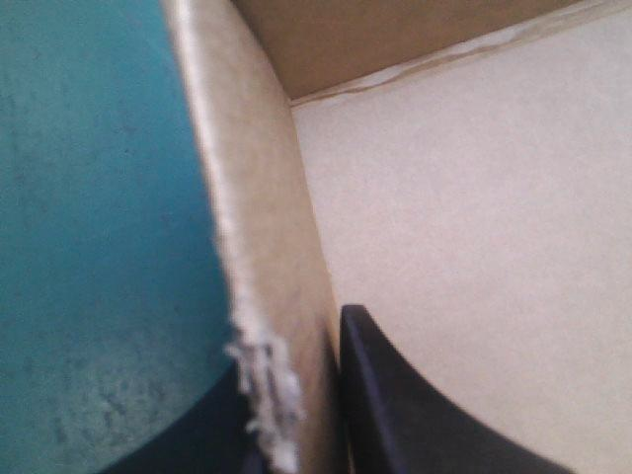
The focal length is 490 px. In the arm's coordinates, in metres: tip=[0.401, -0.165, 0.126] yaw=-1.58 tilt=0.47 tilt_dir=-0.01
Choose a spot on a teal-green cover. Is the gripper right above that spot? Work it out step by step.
Teal-green cover: pixel (99, 197)
Going straight down, the gripper lands at: (317, 317)
Gap right in the picture: about -0.078 m
Gap up in the picture: about 0.045 m
Picture right, in the arm's axes = (cos(yaw), sin(yaw)) = (cos(-1.58), sin(-1.58)) = (-0.009, -1.000)
Picture up, in the arm's axes = (-sin(yaw), cos(yaw)) = (1.000, -0.009)
Move = gap right * picture right + gap up * picture up = -0.078 * (-0.009, -1.000) + 0.045 * (1.000, -0.009) = (0.046, 0.078) m
New position = tip + move = (0.401, -0.165) + (0.046, 0.078) = (0.447, -0.087) m
Length of the move = sqrt(0.046^2 + 0.078^2) = 0.091 m
Lined up (within 0.02 m)? 0.091 >= 0.02, so no
